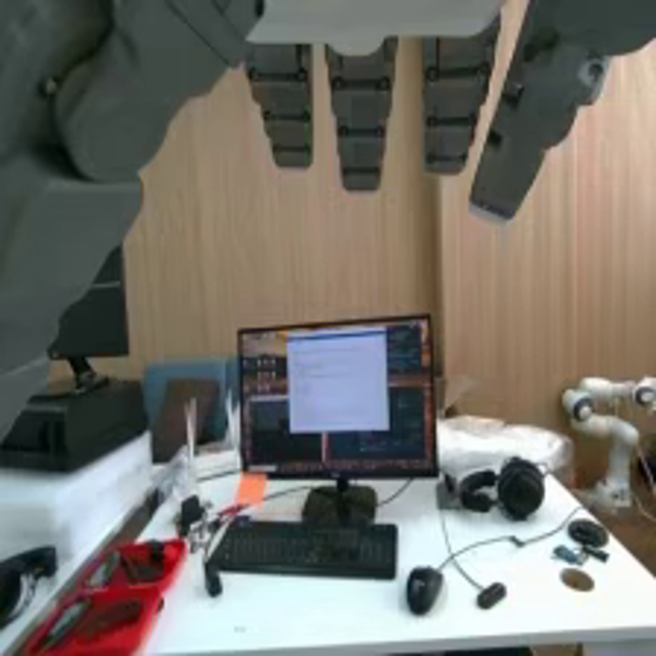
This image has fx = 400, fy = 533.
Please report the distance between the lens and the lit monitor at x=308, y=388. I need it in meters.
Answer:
Somewhere near 1.096 meters.
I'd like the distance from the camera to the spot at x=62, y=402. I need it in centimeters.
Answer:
It's roughly 108.5 centimeters from the lens.
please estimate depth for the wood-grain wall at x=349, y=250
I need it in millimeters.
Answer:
Roughly 2643 millimeters from the viewpoint.
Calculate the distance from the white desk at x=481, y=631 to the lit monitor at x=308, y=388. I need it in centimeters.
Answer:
That's roughly 58.1 centimeters.
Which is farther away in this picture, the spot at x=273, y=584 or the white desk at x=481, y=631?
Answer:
The spot at x=273, y=584, it's more distant.
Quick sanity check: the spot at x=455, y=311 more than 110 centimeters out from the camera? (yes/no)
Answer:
Yes
